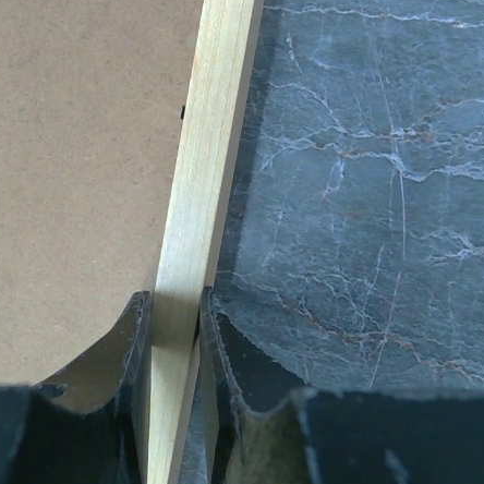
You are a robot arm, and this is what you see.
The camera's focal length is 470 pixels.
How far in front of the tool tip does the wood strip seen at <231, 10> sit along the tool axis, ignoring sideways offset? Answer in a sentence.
The forward distance from the fingertips along the approach axis to the wood strip seen at <231, 10> is 2.3 inches.
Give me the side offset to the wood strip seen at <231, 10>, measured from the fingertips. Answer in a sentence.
In the left-right direction, the wood strip seen at <231, 10> is displaced from the claw by 0.6 inches right.
